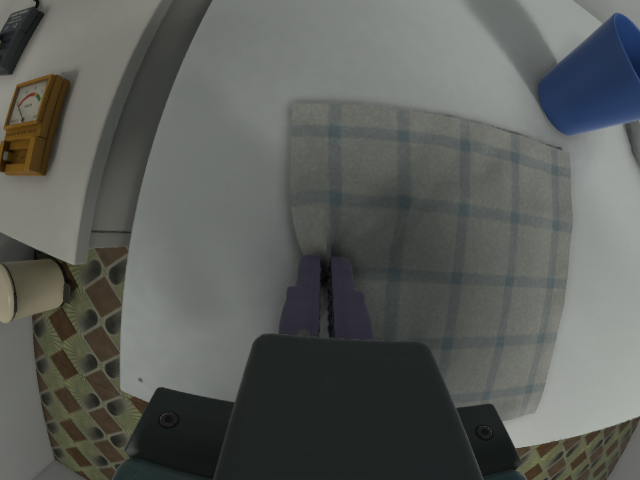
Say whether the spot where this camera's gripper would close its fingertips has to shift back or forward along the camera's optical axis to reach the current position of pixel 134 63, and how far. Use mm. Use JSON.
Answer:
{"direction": "forward", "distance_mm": 54}

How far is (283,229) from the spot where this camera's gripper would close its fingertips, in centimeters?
3.5

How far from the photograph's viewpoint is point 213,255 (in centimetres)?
17.7

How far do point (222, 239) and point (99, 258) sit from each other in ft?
4.191

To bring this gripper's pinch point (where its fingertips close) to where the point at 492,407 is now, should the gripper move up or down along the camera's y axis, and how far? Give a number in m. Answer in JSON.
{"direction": "down", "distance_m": 0.024}

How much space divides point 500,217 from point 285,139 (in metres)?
0.150

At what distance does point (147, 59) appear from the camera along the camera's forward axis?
0.253 metres

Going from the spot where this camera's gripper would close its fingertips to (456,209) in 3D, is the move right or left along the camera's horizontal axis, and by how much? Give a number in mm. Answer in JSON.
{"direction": "right", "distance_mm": 84}

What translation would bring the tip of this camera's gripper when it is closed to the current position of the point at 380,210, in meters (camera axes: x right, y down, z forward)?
(0.033, -0.034, 0.003)

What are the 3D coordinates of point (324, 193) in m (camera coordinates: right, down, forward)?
(0.003, -0.026, 0.168)

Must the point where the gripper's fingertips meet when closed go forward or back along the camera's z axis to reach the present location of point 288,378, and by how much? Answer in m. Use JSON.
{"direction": "back", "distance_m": 0.129}

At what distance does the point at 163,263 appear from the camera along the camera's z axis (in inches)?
6.92

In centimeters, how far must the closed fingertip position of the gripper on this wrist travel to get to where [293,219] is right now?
3.3

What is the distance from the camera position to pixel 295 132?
0.566 feet

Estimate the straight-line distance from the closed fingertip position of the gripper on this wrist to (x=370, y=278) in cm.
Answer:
2.9

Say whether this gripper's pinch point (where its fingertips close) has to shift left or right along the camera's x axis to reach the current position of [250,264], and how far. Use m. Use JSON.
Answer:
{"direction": "left", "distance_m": 0.044}

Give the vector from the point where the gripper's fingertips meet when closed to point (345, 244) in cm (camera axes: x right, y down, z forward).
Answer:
(1.2, -1.4, 0.4)

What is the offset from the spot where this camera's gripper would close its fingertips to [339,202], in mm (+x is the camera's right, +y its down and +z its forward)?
(9, -38, 4)

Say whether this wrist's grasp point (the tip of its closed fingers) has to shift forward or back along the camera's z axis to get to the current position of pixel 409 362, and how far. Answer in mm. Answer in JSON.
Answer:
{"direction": "back", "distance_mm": 124}

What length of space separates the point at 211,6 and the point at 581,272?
37.1 cm
